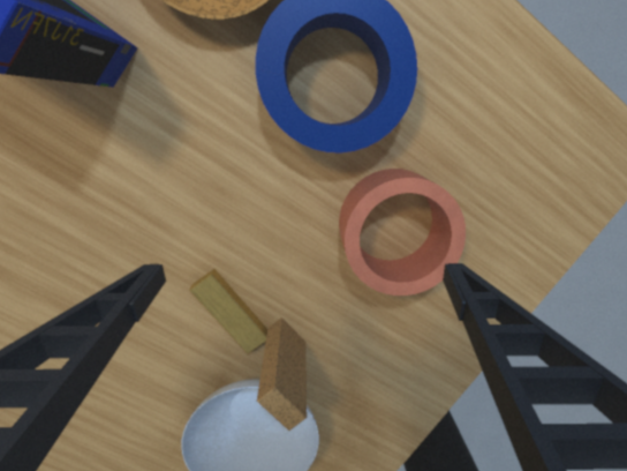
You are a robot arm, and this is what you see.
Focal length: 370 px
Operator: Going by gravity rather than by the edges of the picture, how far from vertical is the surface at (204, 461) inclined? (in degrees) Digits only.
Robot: 29
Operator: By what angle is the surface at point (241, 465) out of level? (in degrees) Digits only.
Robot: 50
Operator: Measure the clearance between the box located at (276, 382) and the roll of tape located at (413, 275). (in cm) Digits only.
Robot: 8.9
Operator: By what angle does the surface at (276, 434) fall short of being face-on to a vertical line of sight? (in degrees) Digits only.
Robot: 37
